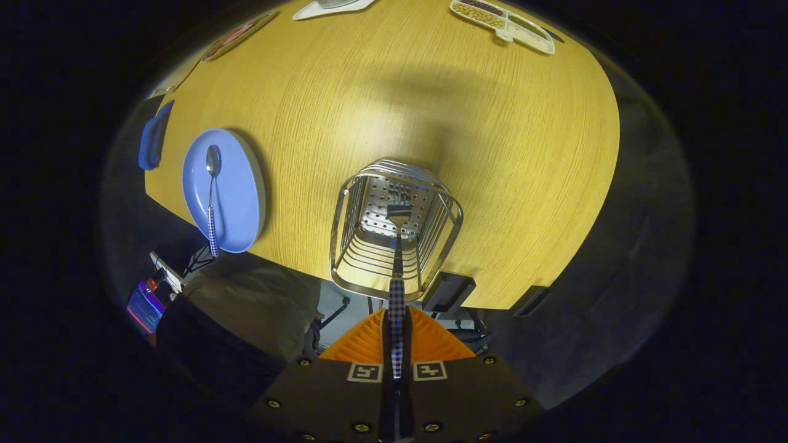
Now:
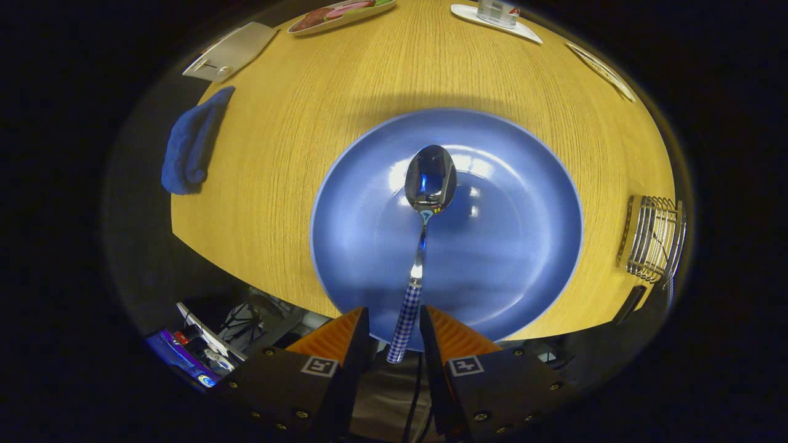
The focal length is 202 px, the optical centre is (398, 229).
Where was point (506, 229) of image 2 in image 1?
[244, 189]
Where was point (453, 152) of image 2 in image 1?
[223, 151]
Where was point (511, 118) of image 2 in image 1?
[253, 118]
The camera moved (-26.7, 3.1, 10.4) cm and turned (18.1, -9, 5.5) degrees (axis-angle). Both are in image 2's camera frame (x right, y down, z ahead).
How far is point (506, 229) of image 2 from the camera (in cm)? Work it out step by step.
Match in image 1: (244, 189)
Lens distortion: too large to triangulate
Depth ≈ 14.7 cm
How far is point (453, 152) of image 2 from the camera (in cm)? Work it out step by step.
Match in image 1: (223, 151)
Lens distortion: too large to triangulate
Depth ≈ 14.2 cm
